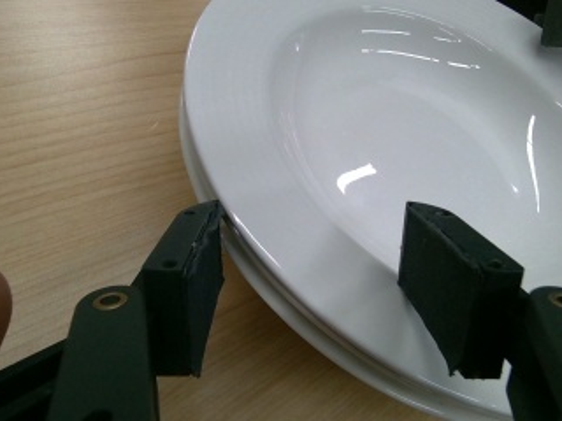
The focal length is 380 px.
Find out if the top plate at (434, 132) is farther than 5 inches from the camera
yep
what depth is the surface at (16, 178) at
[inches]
5.4 inches
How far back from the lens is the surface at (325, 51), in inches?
7.2 inches
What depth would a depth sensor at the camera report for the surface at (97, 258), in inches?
5.2 inches
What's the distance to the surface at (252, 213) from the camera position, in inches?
3.8 inches
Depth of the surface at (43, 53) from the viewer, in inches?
6.9 inches
